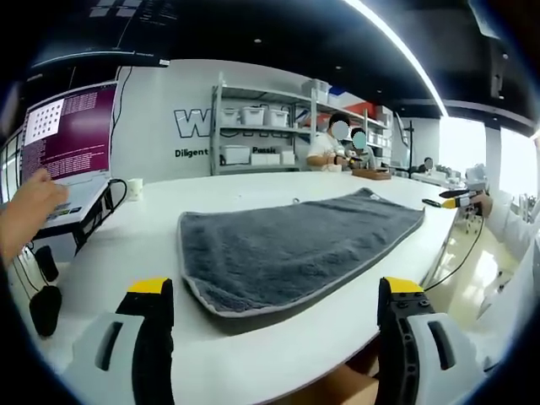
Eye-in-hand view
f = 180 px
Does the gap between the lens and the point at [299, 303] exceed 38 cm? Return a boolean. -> false
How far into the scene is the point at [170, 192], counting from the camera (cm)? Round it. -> The camera is 71 cm from the point at [170, 192].
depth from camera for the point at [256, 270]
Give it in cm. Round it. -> Depth: 24 cm.
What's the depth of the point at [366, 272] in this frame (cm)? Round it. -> Somewhere near 24 cm.
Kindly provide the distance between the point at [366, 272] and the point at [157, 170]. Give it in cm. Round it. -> My estimate is 289 cm.
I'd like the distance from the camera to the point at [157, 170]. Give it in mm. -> I'd estimate 2303 mm.
